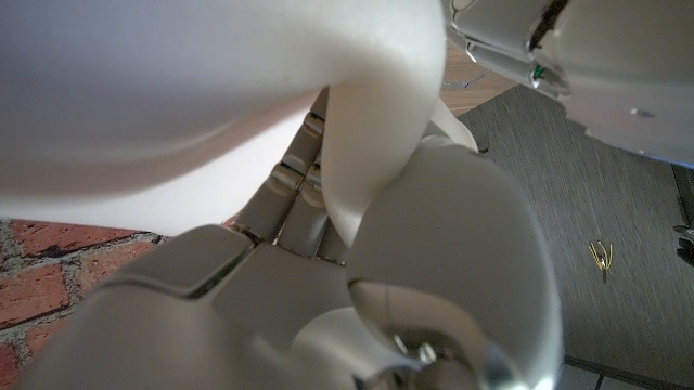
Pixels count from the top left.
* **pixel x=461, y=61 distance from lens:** 322 mm
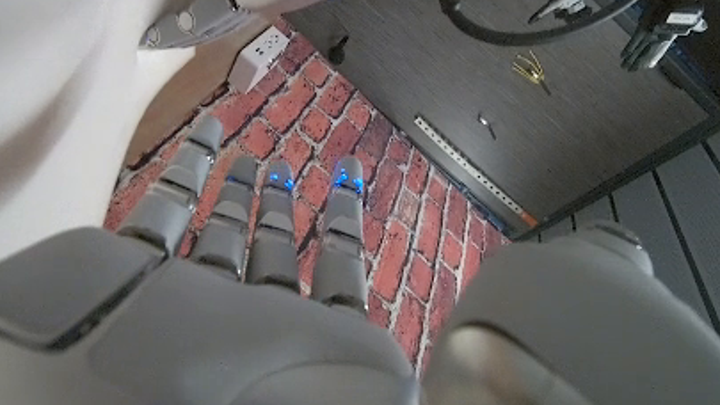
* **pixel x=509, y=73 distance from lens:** 1937 mm
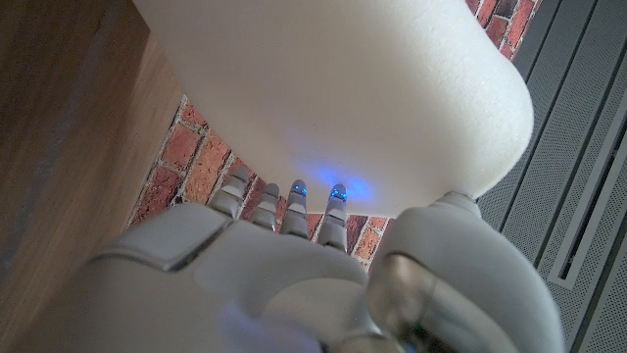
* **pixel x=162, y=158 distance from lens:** 483 mm
